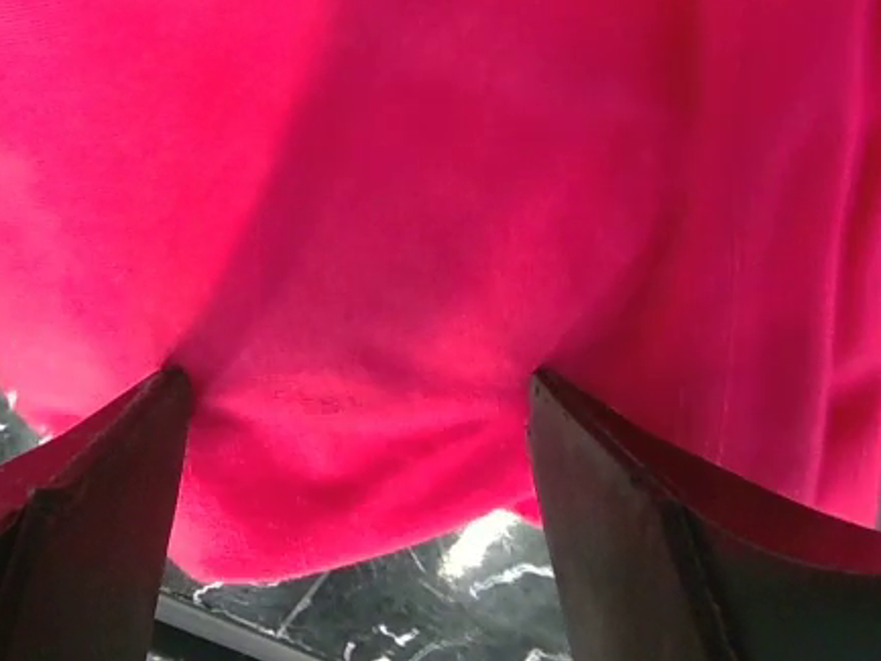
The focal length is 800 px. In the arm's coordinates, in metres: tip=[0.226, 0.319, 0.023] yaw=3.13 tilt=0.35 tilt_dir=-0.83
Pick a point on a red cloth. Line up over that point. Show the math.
Red cloth: pixel (365, 104)
Where the gripper would land: (352, 389)
Gap right in the image ≈ 0.002 m
Gap up in the image ≈ 0.055 m
Image right, in the arm's axes = (cos(yaw), sin(yaw)) = (cos(3.13), sin(3.13)) = (-1.000, 0.012)
Image up, in the arm's axes = (-sin(yaw), cos(yaw)) = (-0.012, -1.000)
Move = gap right · image right + gap up · image up = 0.002 · (-1.000, 0.012) + 0.055 · (-0.012, -1.000) = (-0.003, -0.055) m
Goal = tip + move = (0.226, 0.319) + (-0.003, -0.055) = (0.223, 0.264) m
Length of the move = √((-0.003)² + (-0.055)²) = 0.055 m
Lined up before the move (within 0.02 m)? 0.055 ≥ 0.02, so no
